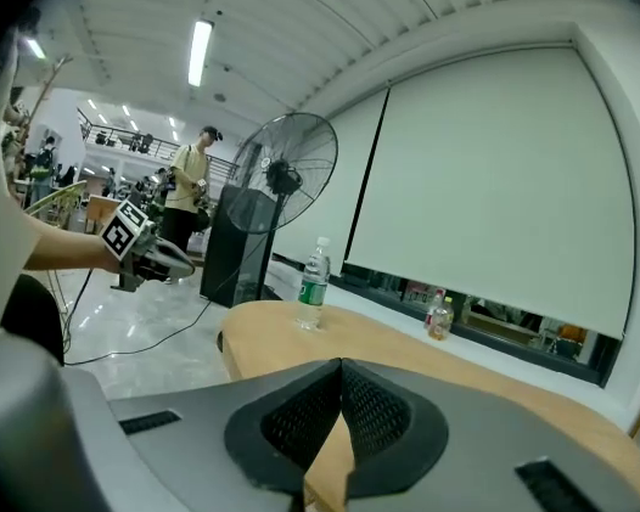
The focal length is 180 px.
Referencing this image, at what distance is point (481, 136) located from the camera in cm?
75.6

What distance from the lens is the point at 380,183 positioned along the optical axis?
1346 mm

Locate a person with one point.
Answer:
(186, 201)

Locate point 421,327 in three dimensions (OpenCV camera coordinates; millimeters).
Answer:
(539, 382, 846)

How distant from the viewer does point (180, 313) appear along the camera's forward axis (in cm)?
118.0

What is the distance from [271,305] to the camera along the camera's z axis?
553 mm

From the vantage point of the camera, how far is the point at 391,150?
131.6 centimetres

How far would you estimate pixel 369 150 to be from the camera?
1.520 metres

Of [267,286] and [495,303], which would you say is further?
[267,286]

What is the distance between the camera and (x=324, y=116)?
234.6cm

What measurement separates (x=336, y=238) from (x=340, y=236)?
0.159 feet

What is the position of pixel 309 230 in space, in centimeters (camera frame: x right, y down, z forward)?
(-11.5, -28.0, 202.1)

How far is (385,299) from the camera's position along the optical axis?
1.226 meters

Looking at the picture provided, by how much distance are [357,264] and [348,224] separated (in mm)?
370

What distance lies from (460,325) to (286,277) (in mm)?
1567

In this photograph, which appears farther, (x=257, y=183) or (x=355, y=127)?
(x=355, y=127)

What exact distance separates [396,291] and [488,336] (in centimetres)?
63.9

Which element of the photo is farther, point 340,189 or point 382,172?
point 340,189
